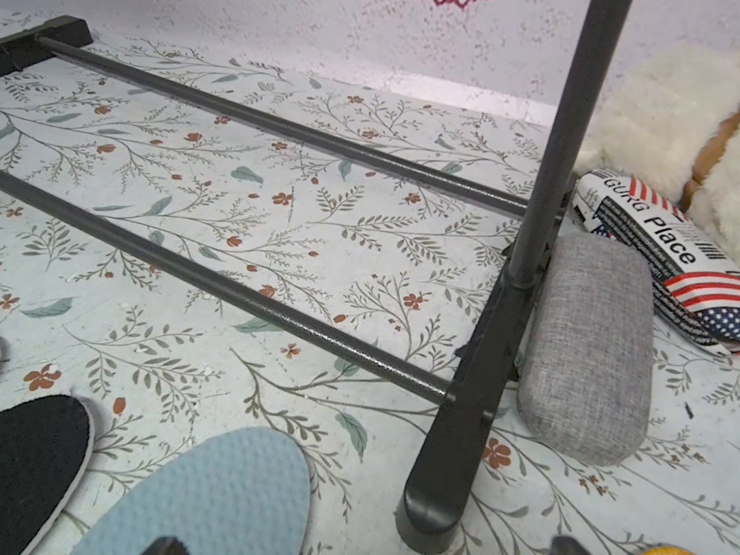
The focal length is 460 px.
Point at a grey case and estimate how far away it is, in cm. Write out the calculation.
Location: (585, 374)
Endpoints: (528, 339), (651, 358)
Size in the image = sqrt((651 - 528)^2 + (358 - 339)^2) = 124 px
True size ≈ 6.3 cm
Depth = focal length * true size / size in the image = 460 * 6.3 / 124 = 23.4 cm
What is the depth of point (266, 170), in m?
0.402
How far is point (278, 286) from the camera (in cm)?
30.9
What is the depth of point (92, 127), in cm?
43.4
